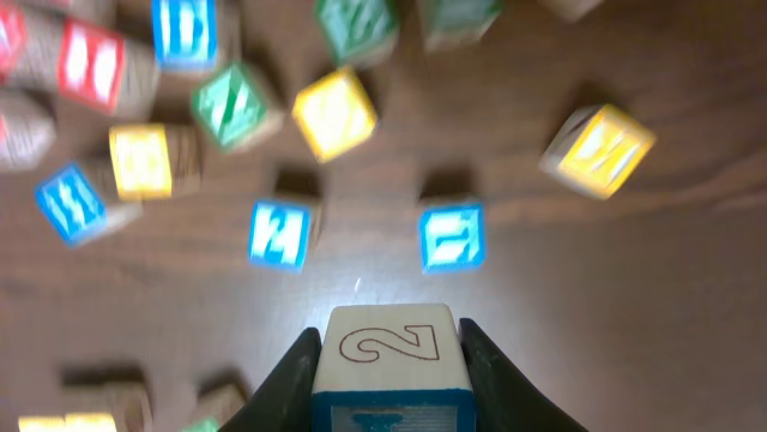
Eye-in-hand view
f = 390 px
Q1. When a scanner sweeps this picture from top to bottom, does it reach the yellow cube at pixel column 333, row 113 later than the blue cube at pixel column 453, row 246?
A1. no

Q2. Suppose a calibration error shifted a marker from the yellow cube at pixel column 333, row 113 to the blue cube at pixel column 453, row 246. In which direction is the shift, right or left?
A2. right

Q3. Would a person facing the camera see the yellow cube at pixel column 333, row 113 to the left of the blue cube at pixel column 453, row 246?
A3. no

